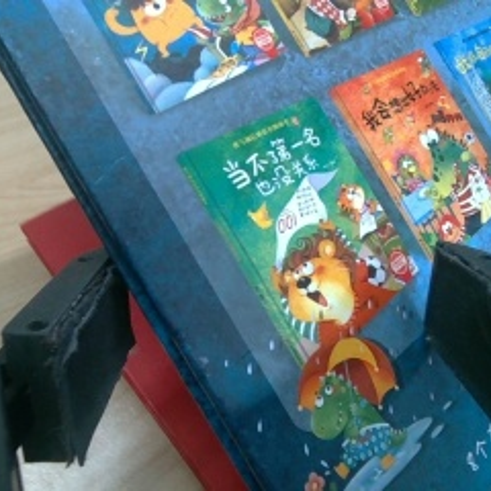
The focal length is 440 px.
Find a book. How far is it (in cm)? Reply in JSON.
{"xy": [406, 119], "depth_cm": 11.5}
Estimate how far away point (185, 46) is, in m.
0.09
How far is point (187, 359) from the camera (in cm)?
8.0
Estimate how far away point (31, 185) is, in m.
0.22
